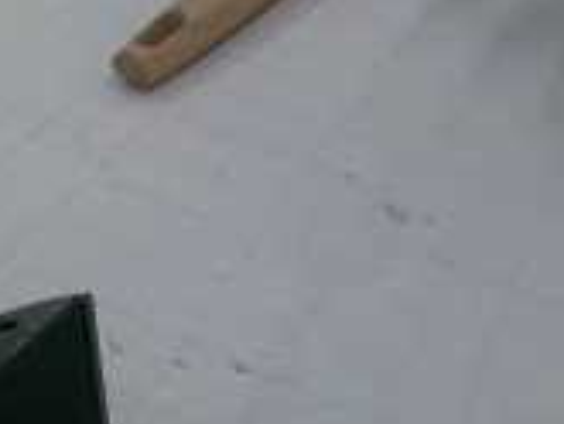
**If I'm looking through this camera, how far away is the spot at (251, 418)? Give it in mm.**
approximately 172 millimeters

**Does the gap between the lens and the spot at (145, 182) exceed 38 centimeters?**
no

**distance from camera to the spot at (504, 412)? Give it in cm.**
approximately 17.6 centimeters

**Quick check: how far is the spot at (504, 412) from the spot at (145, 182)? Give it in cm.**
approximately 12.4 centimeters

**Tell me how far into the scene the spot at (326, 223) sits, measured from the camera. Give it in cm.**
approximately 22.2 centimeters

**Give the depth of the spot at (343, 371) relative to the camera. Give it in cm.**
approximately 18.3 centimeters

